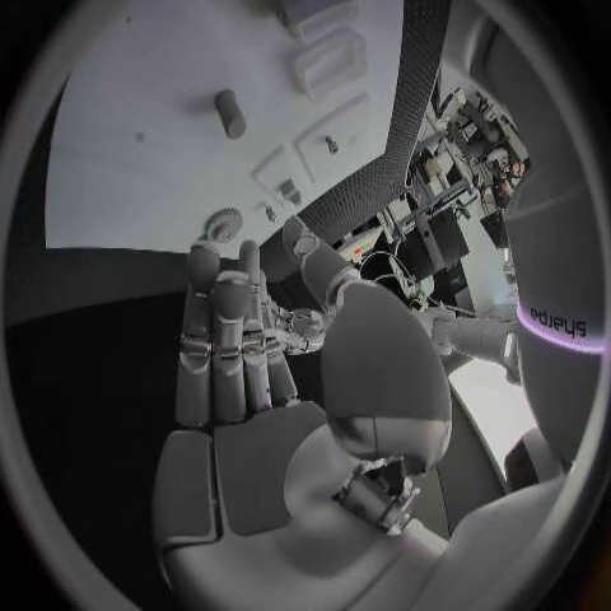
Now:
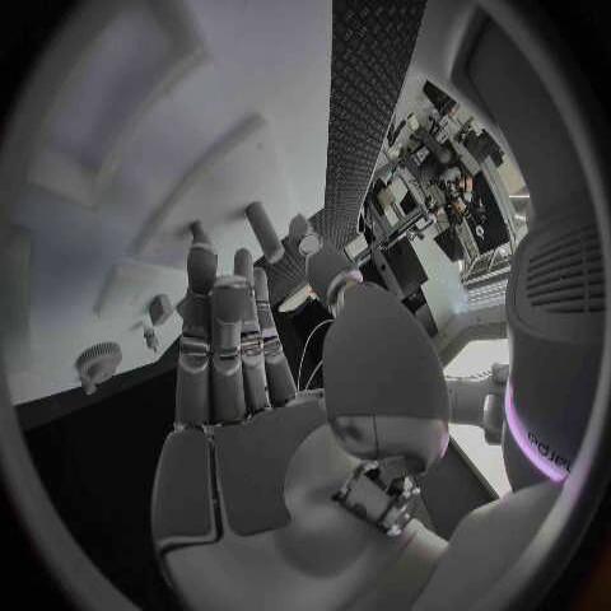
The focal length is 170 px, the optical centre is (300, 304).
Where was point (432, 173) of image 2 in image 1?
[479, 151]
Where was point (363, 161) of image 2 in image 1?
[411, 125]
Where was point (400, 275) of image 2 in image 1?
[442, 243]
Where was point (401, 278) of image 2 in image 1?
[443, 246]
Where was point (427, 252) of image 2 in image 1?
[471, 233]
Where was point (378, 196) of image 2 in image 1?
[424, 165]
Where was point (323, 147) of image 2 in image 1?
[389, 114]
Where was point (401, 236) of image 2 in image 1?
[445, 206]
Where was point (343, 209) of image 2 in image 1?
[395, 161]
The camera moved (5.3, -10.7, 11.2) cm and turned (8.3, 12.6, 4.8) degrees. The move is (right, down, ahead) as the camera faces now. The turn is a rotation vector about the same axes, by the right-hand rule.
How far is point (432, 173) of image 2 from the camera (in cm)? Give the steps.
Match in image 1: (479, 151)
Lens distortion: too large to triangulate
Depth ≈ 149.5 cm
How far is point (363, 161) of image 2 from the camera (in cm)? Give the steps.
Match in image 1: (411, 125)
Lens distortion: too large to triangulate
Depth ≈ 19.8 cm
